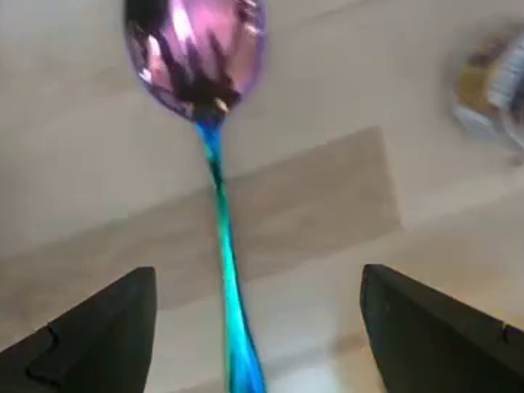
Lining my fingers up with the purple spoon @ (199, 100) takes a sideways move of 2 centimetres left.
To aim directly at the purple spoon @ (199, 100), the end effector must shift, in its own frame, up.
